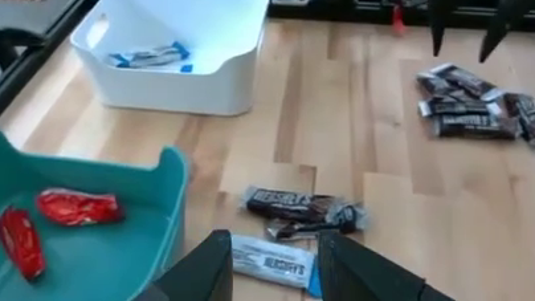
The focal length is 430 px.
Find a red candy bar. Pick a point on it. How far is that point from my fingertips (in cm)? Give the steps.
Where the fingertips would meet: pixel (276, 247), depth: about 11.0 cm
Red candy bar: pixel (72, 208), depth: about 36.4 cm
Forward = object depth - fingertip depth = 36.4 - 11.0 = 25.4 cm
Right of the fingertips: about -15.0 cm
Down from the fingertips: about 1.2 cm
Total distance = sqrt(forward^2 + right^2 + down^2) = sqrt(25.4^2 + (-15.0)^2 + 1.2^2) = 29.5 cm
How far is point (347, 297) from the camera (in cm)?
8.4
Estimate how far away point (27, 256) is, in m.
0.333
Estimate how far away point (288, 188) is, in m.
0.396
